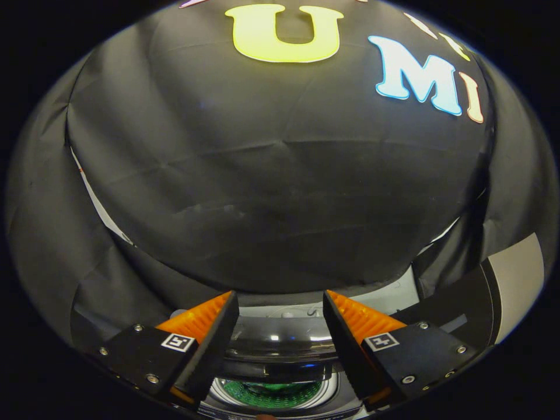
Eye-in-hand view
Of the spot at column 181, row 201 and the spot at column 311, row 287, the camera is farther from the spot at column 311, row 287.
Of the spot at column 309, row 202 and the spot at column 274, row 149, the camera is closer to the spot at column 274, row 149.
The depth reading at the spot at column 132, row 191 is 41.9 cm.
